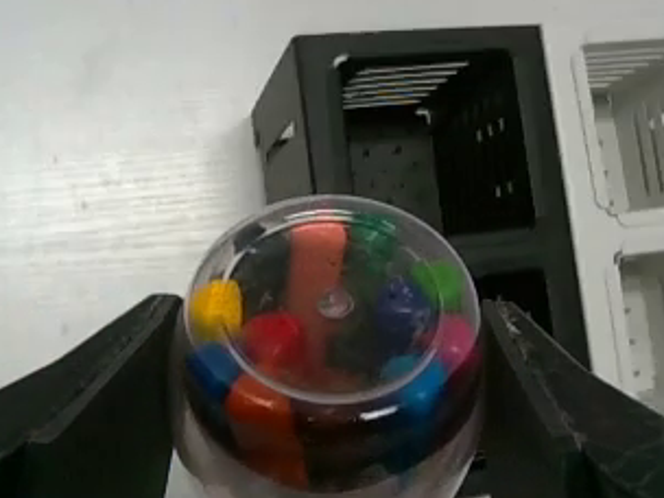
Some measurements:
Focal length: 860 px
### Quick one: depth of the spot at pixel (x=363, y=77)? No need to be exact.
That's 15 in.

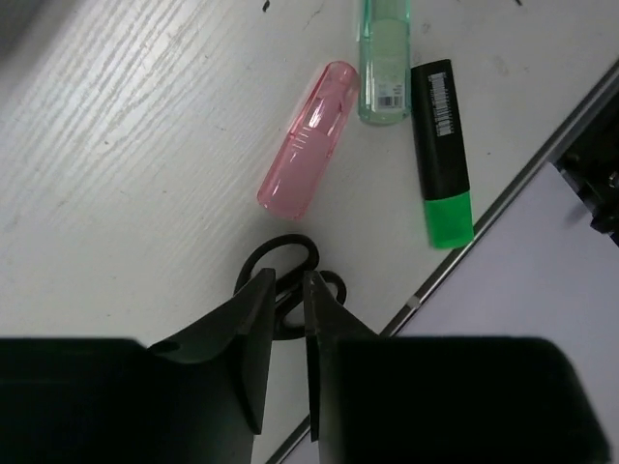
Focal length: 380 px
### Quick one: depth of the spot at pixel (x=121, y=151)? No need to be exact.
That's 7 in.

